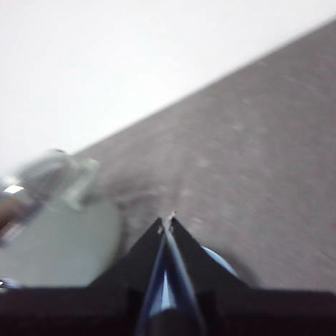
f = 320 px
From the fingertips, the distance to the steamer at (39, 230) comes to 24.5 cm.
